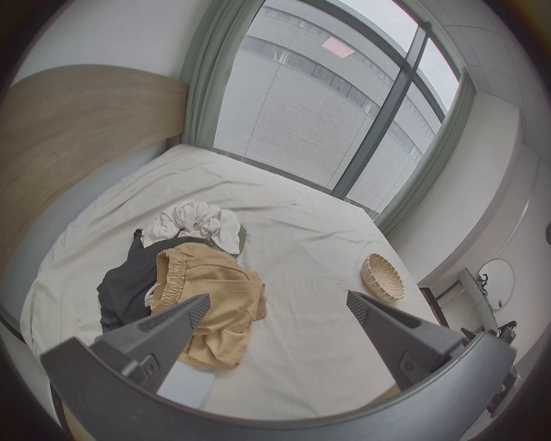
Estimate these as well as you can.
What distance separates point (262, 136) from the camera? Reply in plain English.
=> It's about 116.4 cm away.
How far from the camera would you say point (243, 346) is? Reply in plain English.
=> Estimated at 25.0 cm.
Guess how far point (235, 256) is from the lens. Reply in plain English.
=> It's 47.4 cm away.
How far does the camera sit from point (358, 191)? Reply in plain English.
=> The camera is 147.3 cm from point (358, 191).
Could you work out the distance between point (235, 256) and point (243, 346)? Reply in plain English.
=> I get 27.4 cm.
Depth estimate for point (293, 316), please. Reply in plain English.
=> Depth: 38.6 cm.
